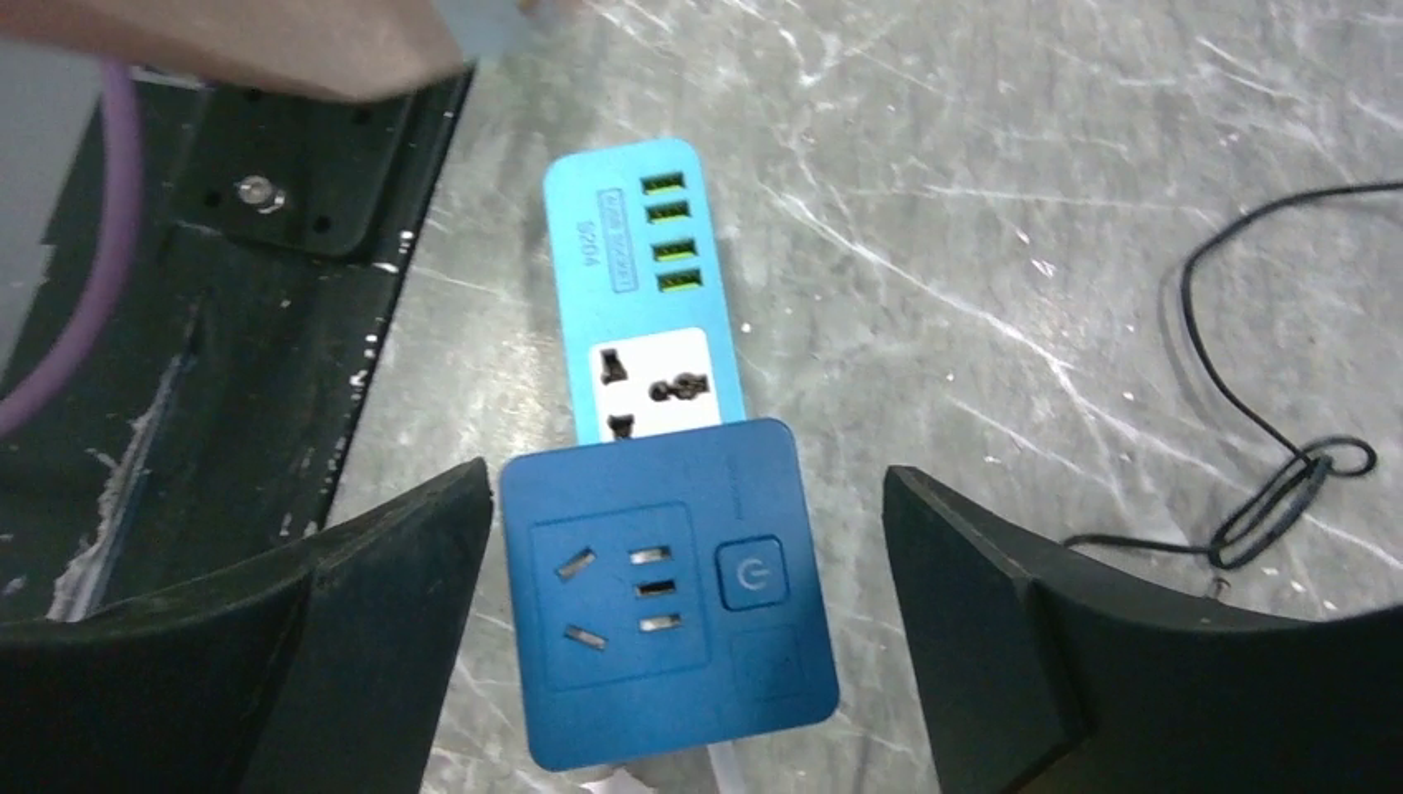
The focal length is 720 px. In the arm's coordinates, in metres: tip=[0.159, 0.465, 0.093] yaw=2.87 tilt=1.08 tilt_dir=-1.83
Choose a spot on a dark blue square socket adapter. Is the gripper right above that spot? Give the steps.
Dark blue square socket adapter: pixel (664, 589)
Spot straight below the gripper: (686, 483)
Error right in the image: about -0.004 m
Error up in the image: about -0.021 m
Image right, in the arm's axes = (cos(yaw), sin(yaw)) = (cos(2.87), sin(2.87)) = (-0.963, 0.268)
Image up, in the arm's axes = (-sin(yaw), cos(yaw)) = (-0.268, -0.963)
Move = error right * image right + error up * image up = -0.004 * (-0.963, 0.268) + (-0.021) * (-0.268, -0.963) = (0.009, 0.019) m
Goal = tip + move = (0.159, 0.465) + (0.009, 0.019) = (0.168, 0.484) m
Distance to move = sqrt(0.009^2 + 0.019^2) = 0.021 m
Lined up (within 0.02 m)? 0.021 >= 0.02, so no
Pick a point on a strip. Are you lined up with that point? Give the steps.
Strip: pixel (642, 282)
Spot straight below the gripper: (686, 483)
Error right in the image: about -0.016 m
Error up in the image: about 0.063 m
Image right, in the arm's axes = (cos(yaw), sin(yaw)) = (cos(2.87), sin(2.87)) = (-0.963, 0.268)
Image up, in the arm's axes = (-sin(yaw), cos(yaw)) = (-0.268, -0.963)
Move = error right * image right + error up * image up = -0.016 * (-0.963, 0.268) + 0.063 * (-0.268, -0.963) = (-0.001, -0.065) m
Goal = tip + move = (0.159, 0.465) + (-0.001, -0.065) = (0.158, 0.400) m
Distance to move = sqrt((-0.001)^2 + (-0.065)^2) = 0.065 m
Lined up (within 0.02 m)? 0.065 >= 0.02, so no
